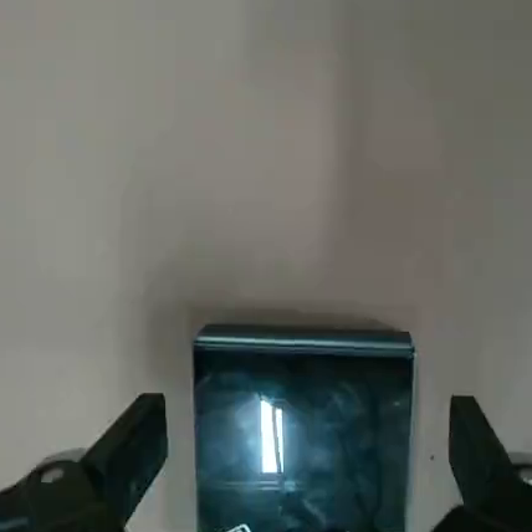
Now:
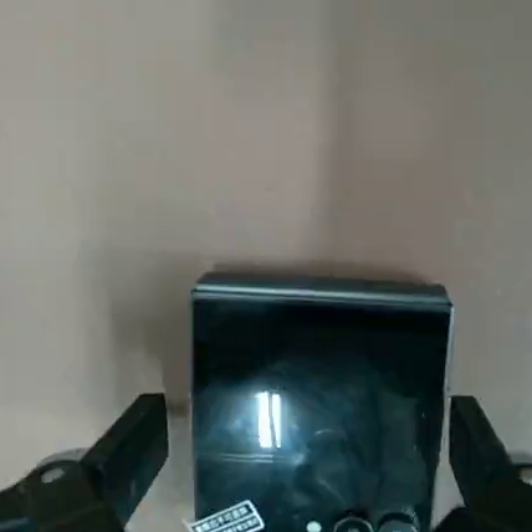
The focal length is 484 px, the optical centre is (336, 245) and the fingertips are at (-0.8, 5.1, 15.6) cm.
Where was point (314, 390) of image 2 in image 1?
[299, 426]
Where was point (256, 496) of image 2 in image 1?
[252, 520]
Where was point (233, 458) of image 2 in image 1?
[231, 485]
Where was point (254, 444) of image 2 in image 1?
[249, 473]
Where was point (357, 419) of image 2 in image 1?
[337, 451]
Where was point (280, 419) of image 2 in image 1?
[271, 451]
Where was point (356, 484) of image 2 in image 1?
[338, 508]
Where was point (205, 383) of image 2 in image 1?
[206, 420]
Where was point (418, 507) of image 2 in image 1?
[392, 529]
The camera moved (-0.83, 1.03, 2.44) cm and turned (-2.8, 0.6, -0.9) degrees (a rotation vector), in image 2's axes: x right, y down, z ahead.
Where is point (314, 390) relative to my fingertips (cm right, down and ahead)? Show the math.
Same point in image 1: (299, 426)
Lens distortion: small
Without the rotation = (299, 426) rotated by (2.8, -0.6, 0.9) degrees = (292, 399)
Disparity in x = 292 − 314 = -22 px
Pixels from centre = 292 − 336 = -44 px
Depth = (focal length × move right − pixels from centre × move ahead) ÷ disparity = (484 × (-0.83) − (-44) × 2.44) ÷ (-22) = (-401.72 − (-107.36)) ÷ (-22) = -294.36 ÷ (-22) = 13.4 cm
Right of the camera = (x − centre x) × depth ÷ focal length = (314 − 336) × 13.4 ÷ 484 = -0.6 cm
Down from the camera = (y − centre y) × depth ÷ focal length = (390 − 245) × 13.4 ÷ 484 = 4.0 cm
From the fingertips = (right, down, depth) − fingertips = (-0.6, 4.0, 13.4) − (-0.8, 5.1, 15.6) = (0.2, -1.1, -2.2) cm
Between the fingers? maybe
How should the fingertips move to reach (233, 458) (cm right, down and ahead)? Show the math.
Same point in image 1: (231, 485)
Lens distortion: small
Without the rotation = (231, 485) rotated by (2.8, -0.6, 0.9) degrees = (225, 455)
Disparity in x = 225 − 233 = -8 px, too small to triangulate
Estimated depth ≈ 14.0 cm
Right of the camera = (x − centre x) × depth ÷ focal length = (233 − 336) × 14.0 ÷ 484 = -3.0 cm
Down from the camera = (y − centre y) × depth ÷ focal length = (458 − 245) × 14.0 ÷ 484 = 6.2 cm
From the fingertips = (right, down, depth) − fingertips = (-3.0, 6.2, 14.0) − (-0.8, 5.1, 15.6) = (-2.2, 1.1, -1.6) cm
Between the fingers? maybe
